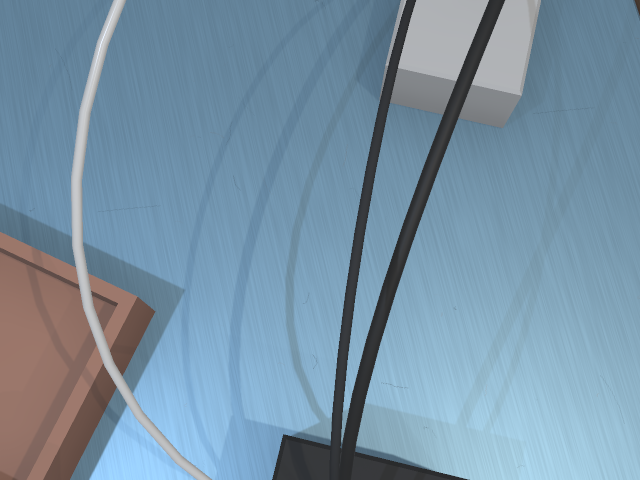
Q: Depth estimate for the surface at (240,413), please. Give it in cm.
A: 53.3 cm.
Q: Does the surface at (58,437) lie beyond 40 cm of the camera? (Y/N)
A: Y.
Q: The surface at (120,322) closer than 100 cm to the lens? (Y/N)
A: Y.
